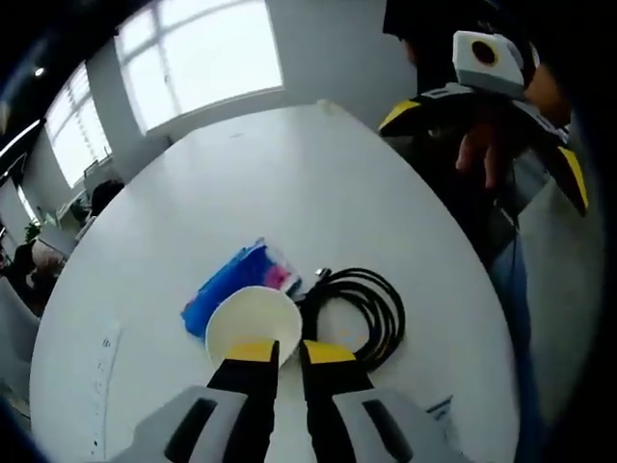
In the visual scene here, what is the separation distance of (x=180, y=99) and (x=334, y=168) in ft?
7.391

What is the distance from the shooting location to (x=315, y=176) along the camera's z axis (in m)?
0.454

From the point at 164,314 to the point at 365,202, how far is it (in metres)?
0.394

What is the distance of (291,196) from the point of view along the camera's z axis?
40.9 cm

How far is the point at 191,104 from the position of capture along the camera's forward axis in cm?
162.9

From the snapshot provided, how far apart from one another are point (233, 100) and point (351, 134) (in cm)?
165.1

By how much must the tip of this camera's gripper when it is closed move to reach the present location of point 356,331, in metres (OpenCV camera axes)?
(0.063, 0.049, 0.081)

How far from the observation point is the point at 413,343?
0.586 feet

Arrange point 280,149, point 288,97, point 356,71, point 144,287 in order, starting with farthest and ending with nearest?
1. point 288,97
2. point 356,71
3. point 280,149
4. point 144,287

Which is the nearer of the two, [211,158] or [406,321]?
[406,321]

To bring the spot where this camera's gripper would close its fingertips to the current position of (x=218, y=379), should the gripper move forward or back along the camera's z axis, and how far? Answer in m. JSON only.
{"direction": "back", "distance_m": 0.065}

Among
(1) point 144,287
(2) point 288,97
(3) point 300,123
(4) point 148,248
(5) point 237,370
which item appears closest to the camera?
(5) point 237,370

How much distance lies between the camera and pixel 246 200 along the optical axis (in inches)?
16.84

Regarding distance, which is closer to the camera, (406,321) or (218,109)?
(406,321)

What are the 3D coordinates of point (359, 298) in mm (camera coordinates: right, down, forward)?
(68, 68, 228)

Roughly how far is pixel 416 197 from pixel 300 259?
257mm

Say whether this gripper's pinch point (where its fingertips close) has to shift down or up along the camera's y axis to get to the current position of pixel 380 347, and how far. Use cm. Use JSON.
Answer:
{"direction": "down", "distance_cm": 6.2}

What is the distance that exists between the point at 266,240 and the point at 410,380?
0.282 m

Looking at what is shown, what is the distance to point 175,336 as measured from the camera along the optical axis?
224 millimetres

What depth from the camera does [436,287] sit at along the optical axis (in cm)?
21.7

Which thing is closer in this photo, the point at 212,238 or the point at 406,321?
the point at 406,321

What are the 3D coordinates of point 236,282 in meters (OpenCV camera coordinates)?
(-0.083, 0.053, 0.251)

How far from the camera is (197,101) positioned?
1616mm

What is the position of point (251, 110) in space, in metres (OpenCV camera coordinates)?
(-0.502, -1.297, 1.706)

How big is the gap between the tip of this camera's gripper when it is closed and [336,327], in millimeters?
109

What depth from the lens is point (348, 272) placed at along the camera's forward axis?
254 mm

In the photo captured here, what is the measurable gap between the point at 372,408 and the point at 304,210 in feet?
1.118
